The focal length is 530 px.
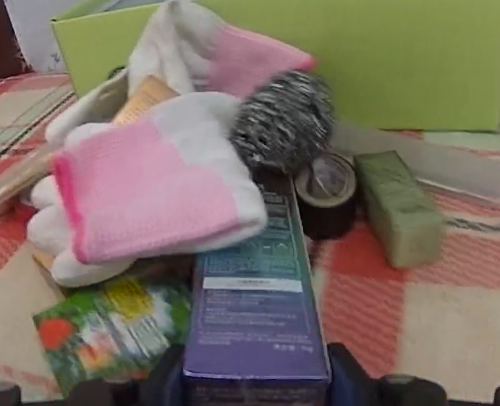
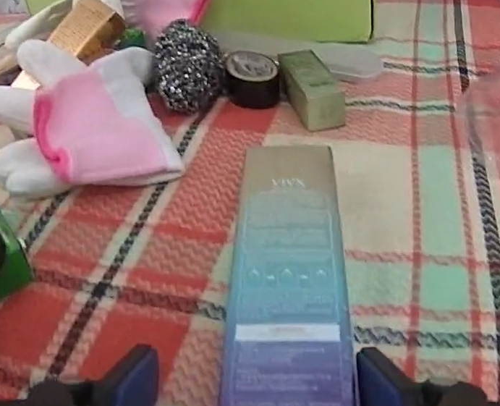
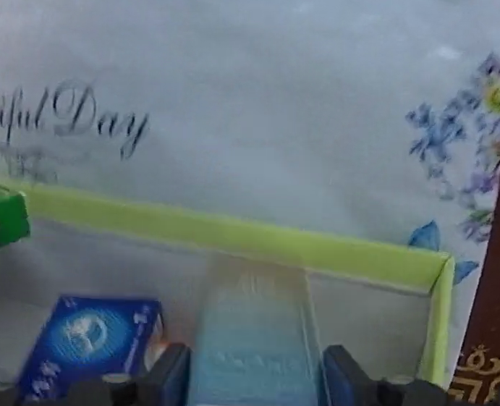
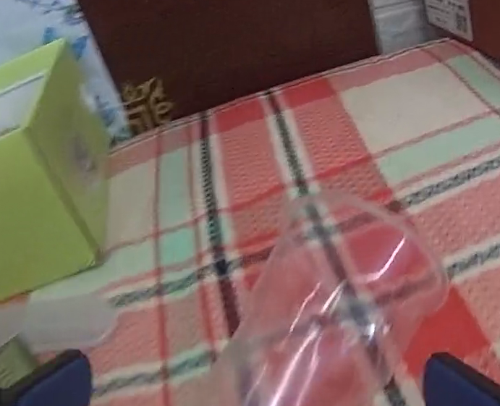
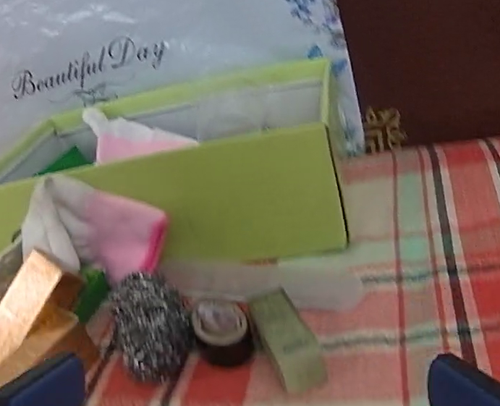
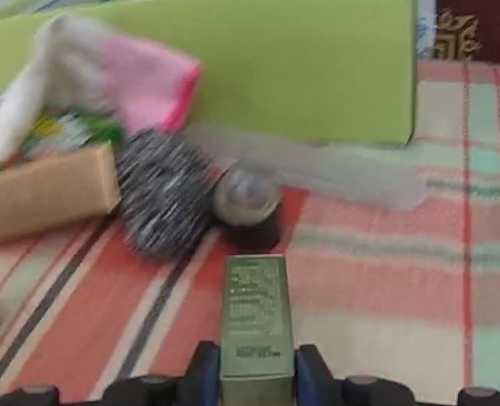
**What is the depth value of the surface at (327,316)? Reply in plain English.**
Depth: 20.1 centimeters.

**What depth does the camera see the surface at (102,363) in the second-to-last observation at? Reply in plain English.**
It's about 30.2 centimeters away.

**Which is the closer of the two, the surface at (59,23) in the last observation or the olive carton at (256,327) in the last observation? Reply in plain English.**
The olive carton at (256,327) in the last observation is nearer.

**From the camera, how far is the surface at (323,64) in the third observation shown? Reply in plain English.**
It's 20.5 centimeters away.

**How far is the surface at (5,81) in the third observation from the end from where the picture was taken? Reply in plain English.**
Its depth is about 36.2 centimeters.

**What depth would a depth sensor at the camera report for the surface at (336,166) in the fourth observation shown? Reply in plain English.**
That's 28.9 centimeters.

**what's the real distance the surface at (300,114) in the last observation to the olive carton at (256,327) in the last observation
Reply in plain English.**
Close to 17.4 centimeters.

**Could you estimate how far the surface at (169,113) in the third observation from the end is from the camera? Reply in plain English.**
Maybe 41.3 centimeters.

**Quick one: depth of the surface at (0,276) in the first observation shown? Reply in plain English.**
Estimated at 26.3 centimeters.

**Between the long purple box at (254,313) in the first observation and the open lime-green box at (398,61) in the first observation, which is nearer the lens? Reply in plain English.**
The long purple box is nearer.

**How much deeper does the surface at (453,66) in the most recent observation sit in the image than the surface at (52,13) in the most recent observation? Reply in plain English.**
8.6 centimeters.

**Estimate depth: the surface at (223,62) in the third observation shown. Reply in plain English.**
21.8 centimeters.

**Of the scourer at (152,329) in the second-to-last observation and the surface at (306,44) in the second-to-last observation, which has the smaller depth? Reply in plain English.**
the scourer at (152,329) in the second-to-last observation

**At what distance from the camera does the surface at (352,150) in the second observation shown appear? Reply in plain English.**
The depth is 27.2 centimeters.

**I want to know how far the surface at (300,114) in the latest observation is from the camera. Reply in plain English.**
Estimated at 29.2 centimeters.

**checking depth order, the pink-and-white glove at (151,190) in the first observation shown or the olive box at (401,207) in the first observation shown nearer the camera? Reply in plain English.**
The pink-and-white glove is closer.

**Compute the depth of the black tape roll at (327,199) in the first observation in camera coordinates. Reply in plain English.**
I'd say 23.3 centimeters.

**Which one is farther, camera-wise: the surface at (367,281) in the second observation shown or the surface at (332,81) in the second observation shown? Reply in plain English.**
The surface at (332,81) in the second observation shown is further away.

